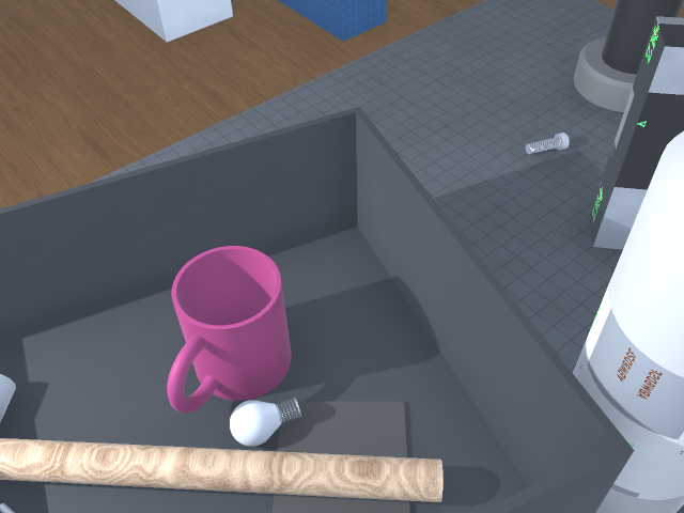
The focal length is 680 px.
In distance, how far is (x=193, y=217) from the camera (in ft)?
1.647

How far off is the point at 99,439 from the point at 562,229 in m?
0.398

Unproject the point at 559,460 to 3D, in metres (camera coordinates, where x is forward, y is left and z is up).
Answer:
(0.375, -0.120, -0.112)

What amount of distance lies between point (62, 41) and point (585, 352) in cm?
240.0

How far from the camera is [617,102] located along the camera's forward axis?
0.676 m

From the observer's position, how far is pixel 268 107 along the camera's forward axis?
0.709 m

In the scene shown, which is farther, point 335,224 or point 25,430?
point 335,224

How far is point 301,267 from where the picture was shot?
55.3 cm

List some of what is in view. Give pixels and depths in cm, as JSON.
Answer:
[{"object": "mug", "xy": [233, 348], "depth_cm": 42.7}, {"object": "bulb", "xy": [260, 420], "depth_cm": 43.1}, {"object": "bolt", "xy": [548, 143], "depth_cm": 64.0}]

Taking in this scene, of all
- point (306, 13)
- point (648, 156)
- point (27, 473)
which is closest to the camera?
point (27, 473)

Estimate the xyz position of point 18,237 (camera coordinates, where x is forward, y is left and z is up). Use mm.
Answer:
(451, 214, 12)

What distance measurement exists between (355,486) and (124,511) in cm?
14.4

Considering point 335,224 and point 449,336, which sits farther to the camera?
point 335,224

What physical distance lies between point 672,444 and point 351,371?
0.711 feet

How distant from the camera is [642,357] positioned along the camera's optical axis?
0.310 m

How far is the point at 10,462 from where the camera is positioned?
1.375 feet

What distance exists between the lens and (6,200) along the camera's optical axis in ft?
5.918

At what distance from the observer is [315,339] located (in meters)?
0.505
